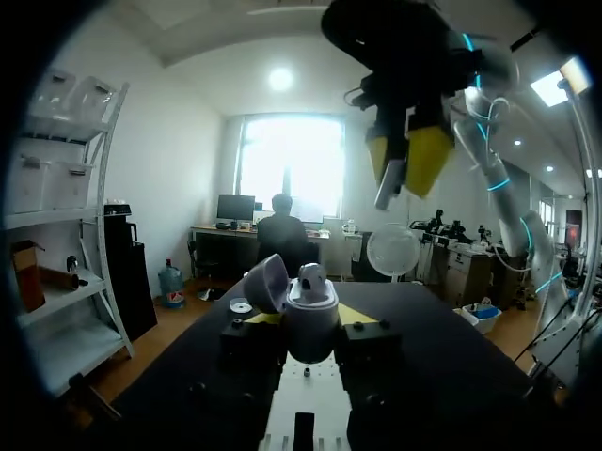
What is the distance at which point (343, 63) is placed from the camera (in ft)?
4.708

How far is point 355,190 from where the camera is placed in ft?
9.037

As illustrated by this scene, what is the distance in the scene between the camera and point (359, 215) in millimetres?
2788

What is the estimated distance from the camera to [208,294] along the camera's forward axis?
1.880 meters

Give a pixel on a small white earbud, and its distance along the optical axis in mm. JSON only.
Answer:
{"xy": [388, 184], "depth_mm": 108}

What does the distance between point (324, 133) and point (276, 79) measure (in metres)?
1.148

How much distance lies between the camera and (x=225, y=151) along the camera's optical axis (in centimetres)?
273.6

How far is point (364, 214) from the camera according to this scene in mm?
2786

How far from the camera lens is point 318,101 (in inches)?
90.00

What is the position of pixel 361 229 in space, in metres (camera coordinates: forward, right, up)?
(2.803, 0.748, 0.004)

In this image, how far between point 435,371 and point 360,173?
109.04 inches

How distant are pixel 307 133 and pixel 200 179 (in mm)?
1648

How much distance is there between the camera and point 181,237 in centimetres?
201.5

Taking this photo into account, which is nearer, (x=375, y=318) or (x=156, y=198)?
(x=375, y=318)

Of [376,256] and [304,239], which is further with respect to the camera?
[304,239]

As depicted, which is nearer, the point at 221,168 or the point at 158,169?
the point at 158,169

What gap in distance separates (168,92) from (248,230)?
186.4 cm

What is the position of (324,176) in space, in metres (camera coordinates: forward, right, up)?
(2.754, 0.201, 0.769)
